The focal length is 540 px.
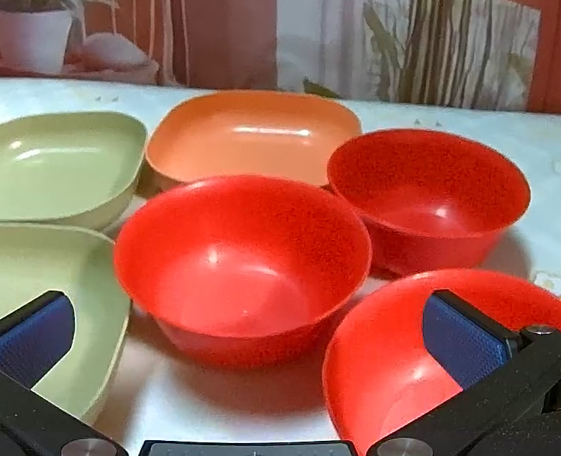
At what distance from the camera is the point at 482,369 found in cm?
10.3

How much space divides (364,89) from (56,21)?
389mm

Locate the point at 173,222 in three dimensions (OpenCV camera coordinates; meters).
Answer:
(-0.054, -0.002, 0.271)

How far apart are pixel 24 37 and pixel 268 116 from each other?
409 mm

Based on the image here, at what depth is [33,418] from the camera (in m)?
0.06

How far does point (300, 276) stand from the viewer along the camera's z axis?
0.28m

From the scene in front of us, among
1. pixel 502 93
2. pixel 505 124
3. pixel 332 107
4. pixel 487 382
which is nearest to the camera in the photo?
pixel 487 382

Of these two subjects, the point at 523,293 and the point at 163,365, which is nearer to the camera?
the point at 523,293

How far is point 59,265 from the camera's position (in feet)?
0.93

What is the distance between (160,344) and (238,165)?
0.17 metres

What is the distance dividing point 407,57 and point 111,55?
1.162 ft

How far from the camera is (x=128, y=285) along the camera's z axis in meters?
0.22

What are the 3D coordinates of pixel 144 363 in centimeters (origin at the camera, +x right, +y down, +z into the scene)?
(-6.4, 6.5, 24.4)

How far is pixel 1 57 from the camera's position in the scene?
0.64 meters

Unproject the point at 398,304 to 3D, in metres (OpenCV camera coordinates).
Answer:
(0.047, 0.031, 0.210)

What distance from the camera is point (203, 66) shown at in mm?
608

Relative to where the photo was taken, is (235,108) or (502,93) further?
(502,93)

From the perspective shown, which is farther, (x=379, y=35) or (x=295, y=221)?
(x=379, y=35)

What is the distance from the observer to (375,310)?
0.670 ft

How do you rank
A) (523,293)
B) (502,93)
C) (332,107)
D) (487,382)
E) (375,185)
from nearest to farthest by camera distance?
(487,382) → (523,293) → (375,185) → (332,107) → (502,93)

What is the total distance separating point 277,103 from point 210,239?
18.1 cm

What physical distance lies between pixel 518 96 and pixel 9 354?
56.3cm

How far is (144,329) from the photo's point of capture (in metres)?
0.26
